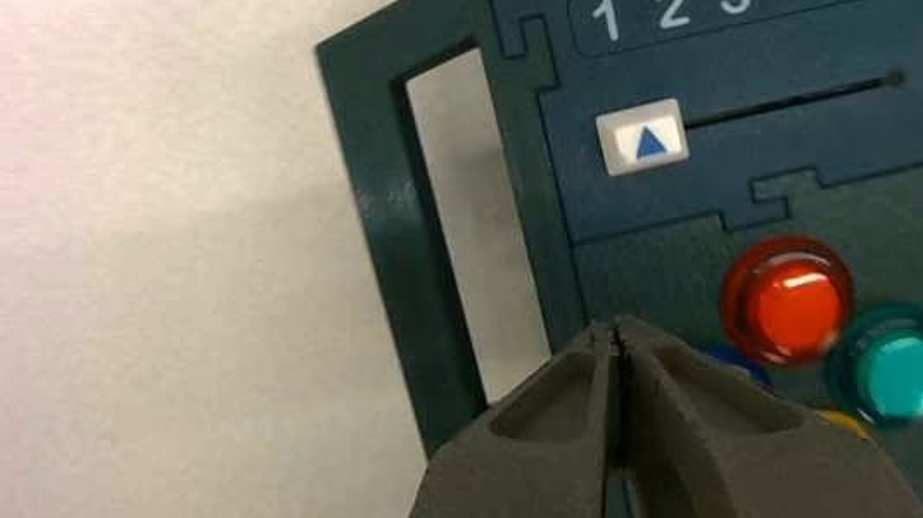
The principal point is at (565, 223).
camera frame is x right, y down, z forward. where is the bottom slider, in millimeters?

(17, -19, 169)

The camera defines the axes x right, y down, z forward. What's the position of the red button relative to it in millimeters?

(52, 18, 178)

